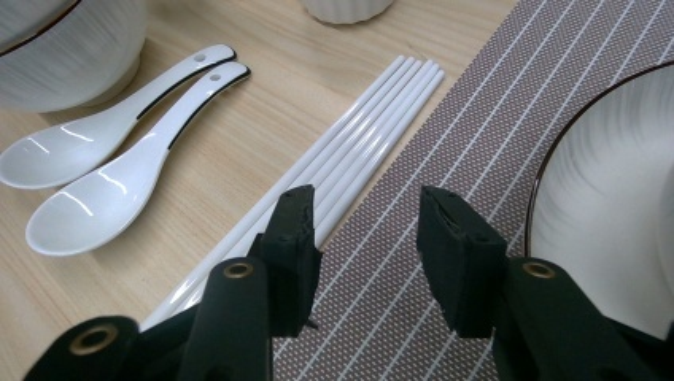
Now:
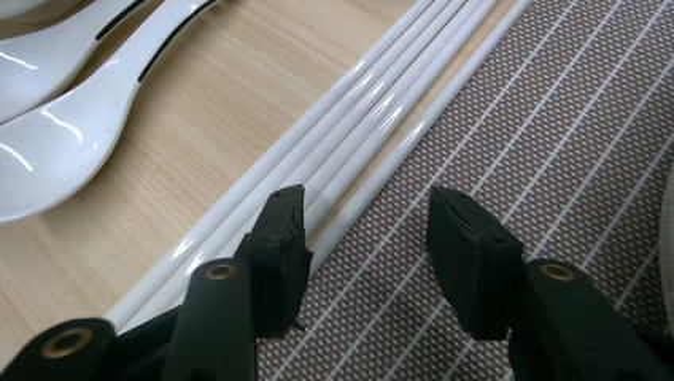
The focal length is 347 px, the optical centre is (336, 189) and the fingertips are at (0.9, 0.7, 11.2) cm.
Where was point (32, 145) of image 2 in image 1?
[92, 197]
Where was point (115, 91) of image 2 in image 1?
[151, 156]
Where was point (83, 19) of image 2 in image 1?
[128, 104]
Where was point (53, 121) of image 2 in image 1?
[106, 179]
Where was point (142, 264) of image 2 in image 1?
[168, 285]
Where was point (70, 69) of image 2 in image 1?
[117, 141]
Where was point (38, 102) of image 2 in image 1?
[95, 166]
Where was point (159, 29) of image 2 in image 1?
[185, 109]
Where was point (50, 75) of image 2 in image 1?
[101, 146]
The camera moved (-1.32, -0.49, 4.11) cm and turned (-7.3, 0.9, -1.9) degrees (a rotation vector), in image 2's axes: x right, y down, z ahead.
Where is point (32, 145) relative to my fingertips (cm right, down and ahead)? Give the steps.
In image 1: (92, 197)
Lens distortion: small
Corrected for the turn = (92, 197) rotated by (7.3, -0.9, 1.9) degrees = (83, 144)
Disparity in x = 83 - 32 = 51 px
Pixels from centre = 83 - 336 = -253 px
Depth = (focal length * move right - pixels from centre * move ahead) / disparity = (347 * (-1.32) - (-253) * 4.11) / 51 = (-458.04 - (-1039.83)) / 51 = 581.79 / 51 = 11.4 cm
Right of the camera = (x - centre x) * depth / focal length = (32 - 336) * 11.4 / 347 = -10.0 cm
Down from the camera = (y - centre y) * depth / focal length = (145 - 189) * 11.4 / 347 = -1.4 cm
From the fingertips = (right, down, depth) - fingertips = (-10.0, -1.4, 11.4) - (0.9, 0.7, 11.2) = (-10.9, -2.1, 0.2) cm
Between the fingers? no
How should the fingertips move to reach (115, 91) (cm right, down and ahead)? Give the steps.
In image 1: (151, 156)
Lens distortion: small
Corrected for the turn = (151, 156) rotated by (7.3, -0.9, 1.9) degrees = (142, 104)
Disparity in x = 142 - 115 = 27 px
Pixels from centre = 142 - 336 = -194 px
Depth = (focal length * move right - pixels from centre * move ahead) / disparity = (347 * (-1.32) - (-194) * 4.11) / 27 = (-458.04 - (-797.34)) / 27 = 339.3 / 27 = 12.6 cm
Right of the camera = (x - centre x) * depth / focal length = (115 - 336) * 12.6 / 347 = -8.0 cm
Down from the camera = (y - centre y) * depth / focal length = (91 - 189) * 12.6 / 347 = -3.6 cm
From the fingertips = (right, down, depth) - fingertips = (-8.0, -3.6, 12.6) - (0.9, 0.7, 11.2) = (-8.9, -4.3, 1.4) cm
Between the fingers? no
